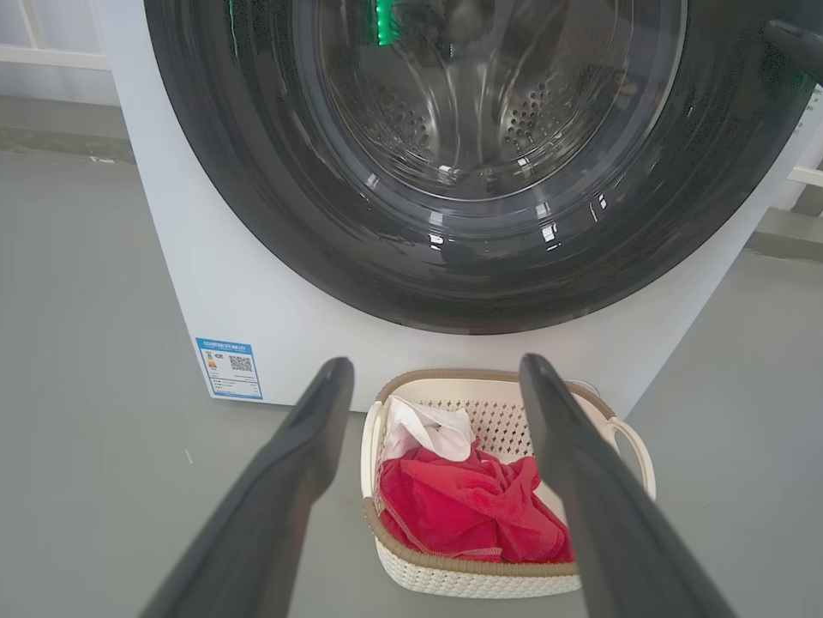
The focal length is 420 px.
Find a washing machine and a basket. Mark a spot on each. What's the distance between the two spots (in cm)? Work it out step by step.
Washing machine: at (464, 178), depth ≈ 40.8 cm
Basket: at (483, 391), depth ≈ 51.9 cm
Offset across the image ≈ 23.5 cm
Depth offset = 51.9 − 40.8 = 11.1 cm
Straight-line distance = √(offset across the image² + depth offset²) = √(23.5² + 11.1²) = 26.0 cm
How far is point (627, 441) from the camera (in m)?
0.466
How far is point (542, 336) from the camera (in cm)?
48.4
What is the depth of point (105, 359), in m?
0.615
